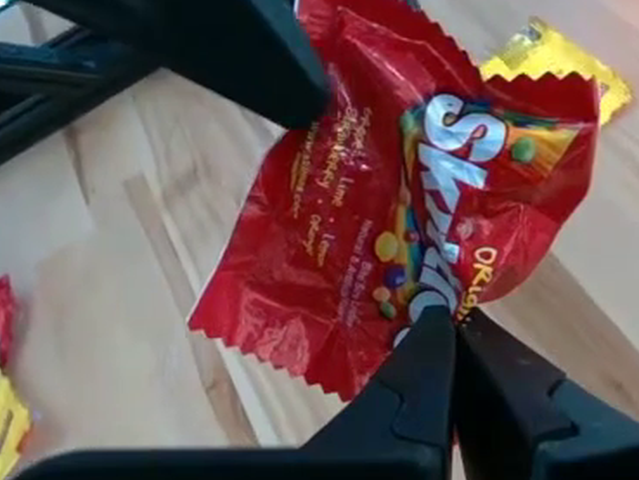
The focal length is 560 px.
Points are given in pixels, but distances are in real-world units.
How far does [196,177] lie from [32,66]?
0.141 meters

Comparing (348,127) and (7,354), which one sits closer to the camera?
(348,127)

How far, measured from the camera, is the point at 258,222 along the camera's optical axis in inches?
5.02

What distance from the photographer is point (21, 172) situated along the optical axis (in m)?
0.440

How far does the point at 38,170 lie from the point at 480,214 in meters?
0.409

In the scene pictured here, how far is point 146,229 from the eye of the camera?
37.5 centimetres

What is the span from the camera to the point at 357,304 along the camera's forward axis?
118 mm

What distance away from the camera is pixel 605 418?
60 millimetres

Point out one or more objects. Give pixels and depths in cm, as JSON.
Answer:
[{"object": "red candy packet", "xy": [402, 243], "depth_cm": 10.9}]

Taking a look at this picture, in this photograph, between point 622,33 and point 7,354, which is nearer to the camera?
point 622,33

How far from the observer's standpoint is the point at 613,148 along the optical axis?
0.288m

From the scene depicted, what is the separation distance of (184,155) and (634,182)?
0.925ft

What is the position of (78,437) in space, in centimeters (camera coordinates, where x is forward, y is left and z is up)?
(32.3, 12.7, -10.6)

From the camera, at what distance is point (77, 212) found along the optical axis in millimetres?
403

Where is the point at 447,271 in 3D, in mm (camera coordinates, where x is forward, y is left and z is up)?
(102, -24, -6)

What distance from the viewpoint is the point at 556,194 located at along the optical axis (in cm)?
9.7

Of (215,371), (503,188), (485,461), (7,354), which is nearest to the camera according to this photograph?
(485,461)

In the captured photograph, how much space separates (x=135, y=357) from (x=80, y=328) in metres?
0.046
